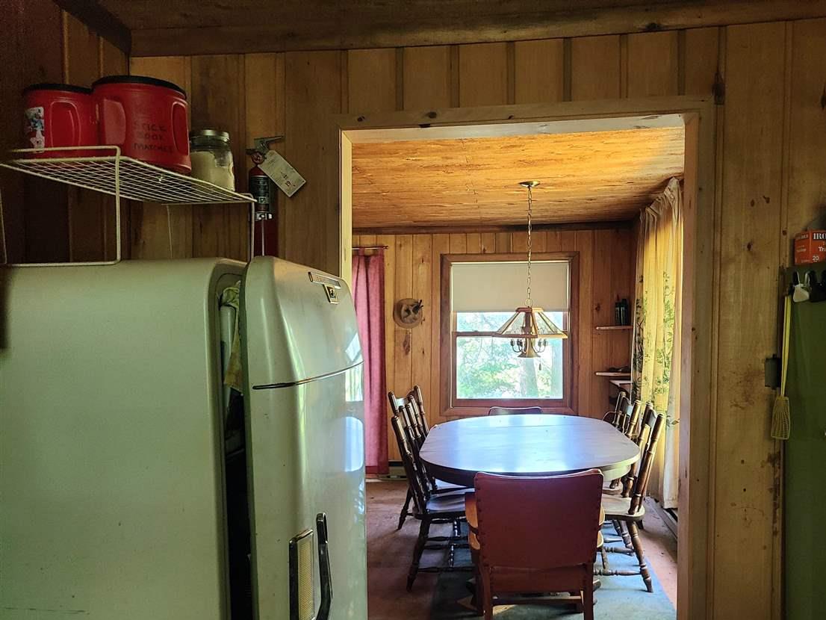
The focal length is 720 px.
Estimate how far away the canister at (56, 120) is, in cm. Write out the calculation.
Edges: (23, 121), (97, 121)
True size ≈ 13.2 cm
Size in pixels = 97 - 23 = 74 px
Distance = focal length · true size / size in pixels = 720 · 13.2 / 74 = 128.4 cm
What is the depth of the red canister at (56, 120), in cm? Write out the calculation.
Edges: (23, 120), (96, 120)
True size ≈ 13.2 cm
Size in pixels = 96 - 23 = 73 px
Distance = focal length · true size / size in pixels = 720 · 13.2 / 73 = 130.2 cm
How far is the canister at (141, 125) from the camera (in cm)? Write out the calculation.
Edges: (98, 125), (189, 125)
True size ≈ 16.6 cm
Size in pixels = 189 - 98 = 91 px
Distance = focal length · true size / size in pixels = 720 · 16.6 / 91 = 131.3 cm
